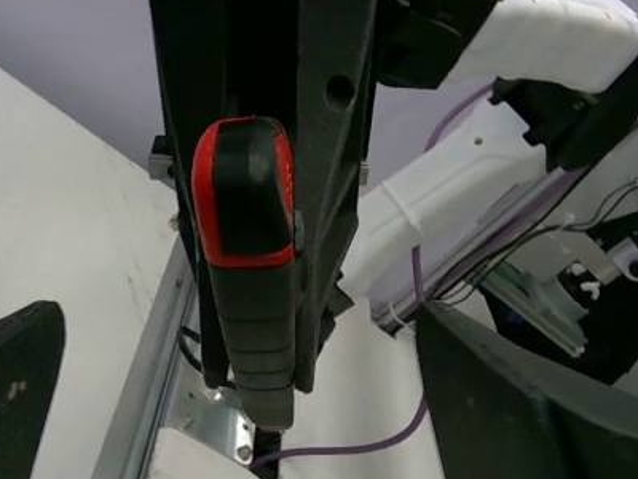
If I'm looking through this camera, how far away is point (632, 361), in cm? 111.4
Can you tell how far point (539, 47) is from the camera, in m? 0.379
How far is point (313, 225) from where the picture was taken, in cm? 16.7
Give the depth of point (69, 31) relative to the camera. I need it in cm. 71.3
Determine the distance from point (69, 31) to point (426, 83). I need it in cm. 56.3
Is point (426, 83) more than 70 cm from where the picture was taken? No
